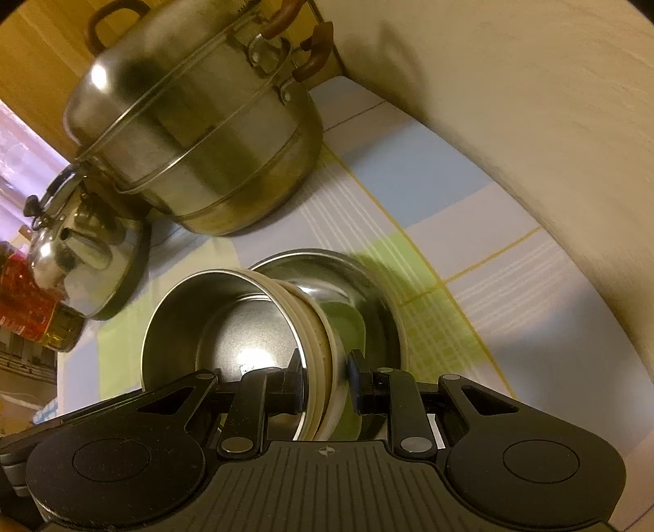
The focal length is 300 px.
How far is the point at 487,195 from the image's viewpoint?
0.279 m

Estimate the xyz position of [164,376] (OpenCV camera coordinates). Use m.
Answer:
(-0.096, 0.055, 0.157)

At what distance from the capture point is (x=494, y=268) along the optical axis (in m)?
0.248

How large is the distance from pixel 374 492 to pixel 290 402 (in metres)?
0.051

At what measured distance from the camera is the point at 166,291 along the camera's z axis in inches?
16.32

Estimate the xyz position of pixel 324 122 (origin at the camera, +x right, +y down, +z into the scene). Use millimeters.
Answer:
(-4, -252, 433)

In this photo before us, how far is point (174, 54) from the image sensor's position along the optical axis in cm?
18.7

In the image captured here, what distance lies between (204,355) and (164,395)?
10.4 cm

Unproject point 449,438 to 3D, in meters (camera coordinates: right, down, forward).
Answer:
(0.034, 0.043, 0.072)

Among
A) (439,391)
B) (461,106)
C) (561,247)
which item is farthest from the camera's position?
(461,106)

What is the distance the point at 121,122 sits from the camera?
0.209 meters

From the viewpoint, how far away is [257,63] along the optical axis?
0.758 feet

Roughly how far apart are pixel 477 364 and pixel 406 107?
361mm

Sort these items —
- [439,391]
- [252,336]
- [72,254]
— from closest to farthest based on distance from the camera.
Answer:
[439,391]
[252,336]
[72,254]

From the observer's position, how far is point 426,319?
0.839ft

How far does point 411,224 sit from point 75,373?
0.660 meters

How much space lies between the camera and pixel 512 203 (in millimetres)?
264

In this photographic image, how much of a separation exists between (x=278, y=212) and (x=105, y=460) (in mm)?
365

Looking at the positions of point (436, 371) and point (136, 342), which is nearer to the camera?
point (436, 371)

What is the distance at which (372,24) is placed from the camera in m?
0.289

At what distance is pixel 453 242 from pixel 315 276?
0.446ft

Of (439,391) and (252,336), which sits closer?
(439,391)

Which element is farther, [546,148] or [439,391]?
[546,148]
